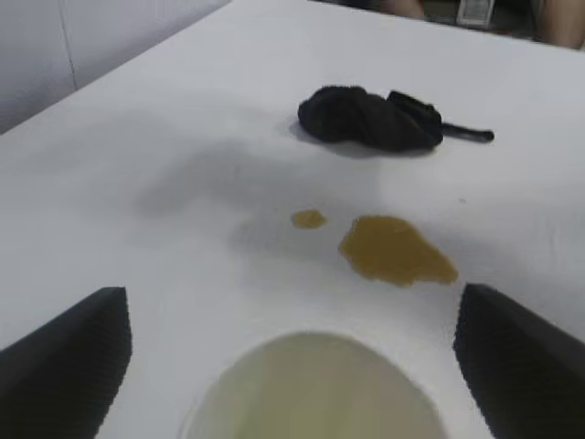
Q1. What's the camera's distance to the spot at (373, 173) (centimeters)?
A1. 35.6 cm

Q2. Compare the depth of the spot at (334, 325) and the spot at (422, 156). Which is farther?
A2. The spot at (422, 156)

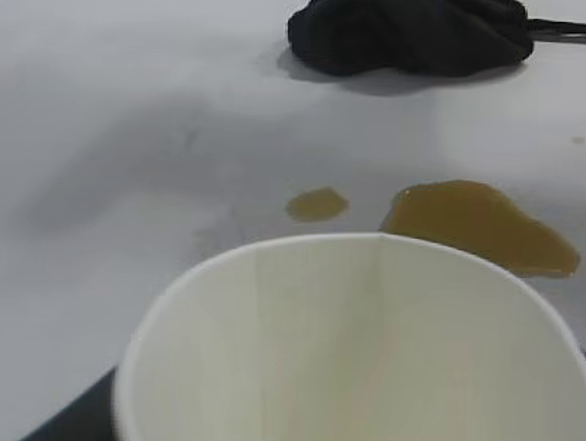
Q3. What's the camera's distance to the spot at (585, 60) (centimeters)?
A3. 35.5 cm

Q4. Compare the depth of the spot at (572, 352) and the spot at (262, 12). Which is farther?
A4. The spot at (262, 12)

